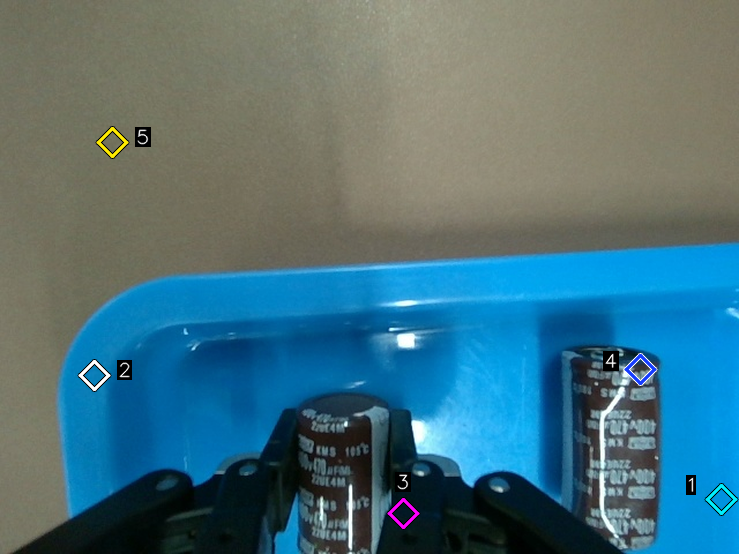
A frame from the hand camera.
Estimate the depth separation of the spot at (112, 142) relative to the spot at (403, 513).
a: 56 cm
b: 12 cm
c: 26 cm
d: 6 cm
d
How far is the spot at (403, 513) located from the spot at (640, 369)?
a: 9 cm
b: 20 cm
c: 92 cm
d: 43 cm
a
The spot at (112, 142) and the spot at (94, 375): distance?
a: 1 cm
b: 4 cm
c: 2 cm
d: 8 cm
d
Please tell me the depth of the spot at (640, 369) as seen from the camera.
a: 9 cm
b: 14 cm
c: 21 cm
b
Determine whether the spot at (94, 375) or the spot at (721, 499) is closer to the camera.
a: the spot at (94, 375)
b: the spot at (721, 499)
a
